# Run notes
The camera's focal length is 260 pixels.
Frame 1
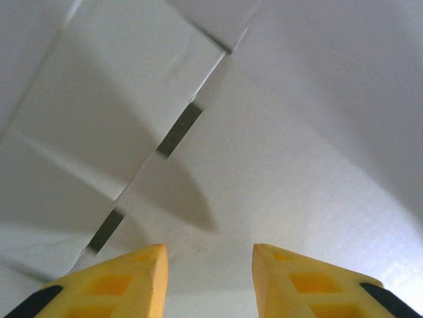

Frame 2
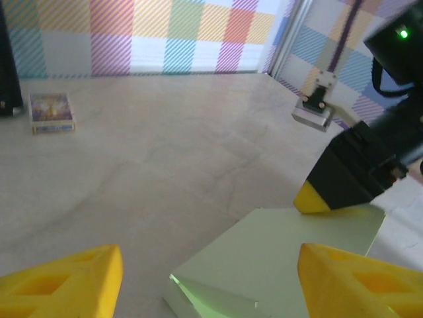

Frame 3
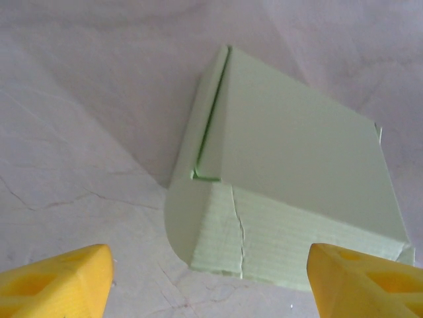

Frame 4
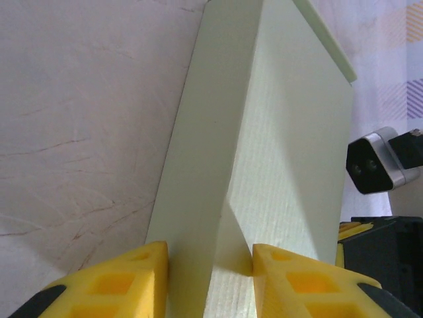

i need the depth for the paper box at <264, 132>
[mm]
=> 98 mm.
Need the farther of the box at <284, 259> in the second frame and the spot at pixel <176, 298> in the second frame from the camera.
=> The spot at pixel <176, 298> in the second frame.
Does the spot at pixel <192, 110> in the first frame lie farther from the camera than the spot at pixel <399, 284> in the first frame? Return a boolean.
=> False
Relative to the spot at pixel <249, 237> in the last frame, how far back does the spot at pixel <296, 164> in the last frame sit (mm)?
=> 23 mm.
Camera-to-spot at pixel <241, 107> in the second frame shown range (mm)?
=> 631 mm.
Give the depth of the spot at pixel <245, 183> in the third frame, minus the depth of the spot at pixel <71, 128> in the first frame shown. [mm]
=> 32 mm.
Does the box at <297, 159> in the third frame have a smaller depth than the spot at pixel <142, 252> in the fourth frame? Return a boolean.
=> False
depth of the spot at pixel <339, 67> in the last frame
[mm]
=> 144 mm.
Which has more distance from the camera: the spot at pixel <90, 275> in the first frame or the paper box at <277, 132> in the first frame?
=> The paper box at <277, 132> in the first frame.
